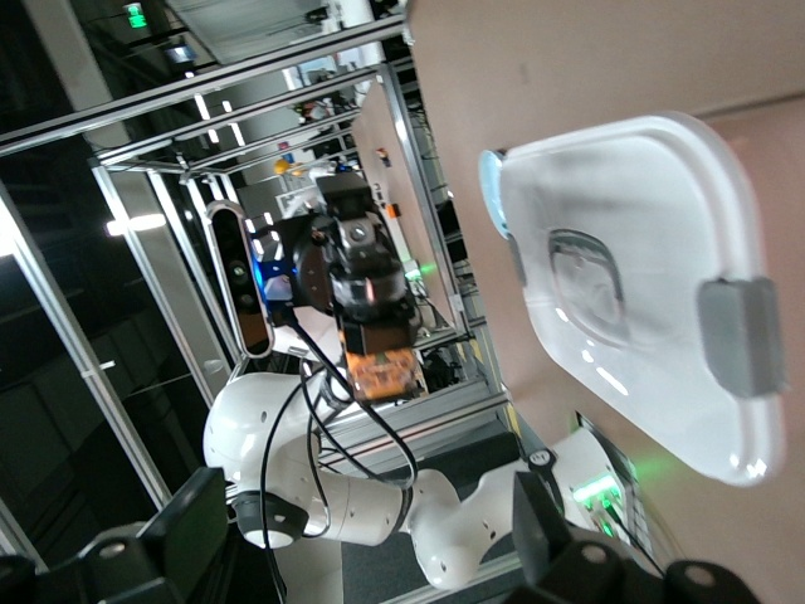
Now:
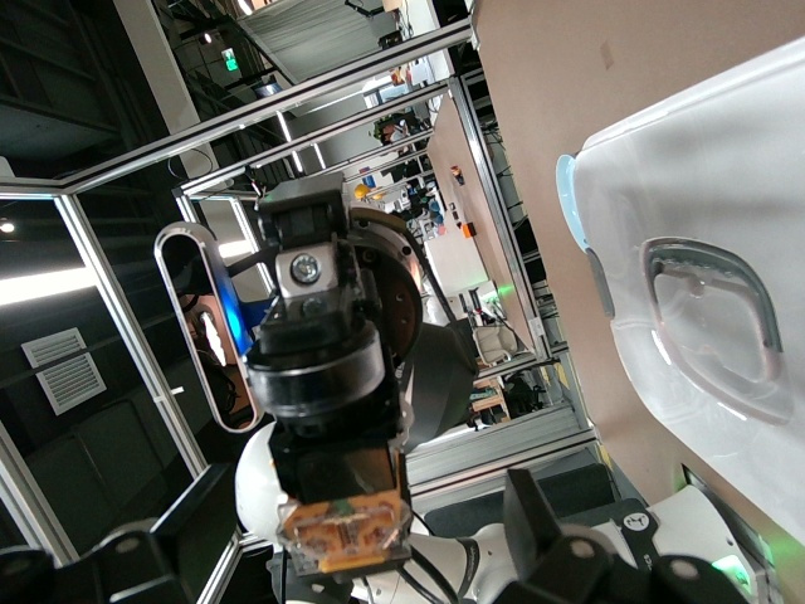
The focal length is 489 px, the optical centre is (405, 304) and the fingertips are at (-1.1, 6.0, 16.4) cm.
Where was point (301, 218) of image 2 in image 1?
[348, 202]
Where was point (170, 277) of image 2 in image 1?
[216, 242]
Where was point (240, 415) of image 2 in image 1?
[259, 345]
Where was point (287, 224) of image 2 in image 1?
[340, 205]
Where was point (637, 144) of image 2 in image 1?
[545, 161]
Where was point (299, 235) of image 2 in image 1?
[348, 212]
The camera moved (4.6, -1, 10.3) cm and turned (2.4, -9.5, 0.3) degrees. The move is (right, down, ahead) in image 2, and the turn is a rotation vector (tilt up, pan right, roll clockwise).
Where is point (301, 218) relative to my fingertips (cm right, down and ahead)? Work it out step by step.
Same point in image 1: (348, 202)
Lens distortion: small
With the camera's turn undone = (348, 202) rotated by (-2.4, 9.5, -0.3) degrees = (429, 224)
Parallax in x = 429 - 301 = 128 px
Pixels from centre = 429 - 405 = 24 px
Depth = (focal length * move right - pixels from centre * move ahead) / parallax = (489 * 4.6 - 24 * 10.3) / 128 = (2249.4 - 247.2) / 128 = 2002.2 / 128 = 15.6 cm
Right of the camera = (x - centre x) * depth / focal length = (301 - 405) * 15.6 / 489 = -3.3 cm
Down from the camera = (y - centre y) * depth / focal length = (218 - 304) * 15.6 / 489 = -2.7 cm
From the fingertips = (right, down, depth) - fingertips = (-3.3, -2.7, 15.6) - (-1.1, 6.0, 16.4) = (-2.2, -8.7, -0.8) cm
Would the fingertips close on that exact spot? no
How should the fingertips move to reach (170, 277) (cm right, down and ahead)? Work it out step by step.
Same point in image 1: (216, 242)
Lens distortion: small
With the camera's turn undone = (216, 242) rotated by (-2.4, 9.5, -0.3) degrees = (305, 266)
Parallax in x = 305 - 170 = 135 px
Pixels from centre = 305 - 405 = -100 px
Depth = (focal length * move right - pixels from centre * move ahead) / parallax = (489 * 4.6 - (-100) * 10.3) / 135 = (2249.4 - (-1030)) / 135 = 3279.4 / 135 = 24.3 cm
Right of the camera = (x - centre x) * depth / focal length = (170 - 405) * 24.3 / 489 = -11.7 cm
Down from the camera = (y - centre y) * depth / focal length = (277 - 304) * 24.3 / 489 = -1.3 cm
From the fingertips = (right, down, depth) - fingertips = (-11.7, -1.3, 24.3) - (-1.1, 6.0, 16.4) = (-10.6, -7.3, 7.9) cm
Would the fingertips close on that exact spot? no
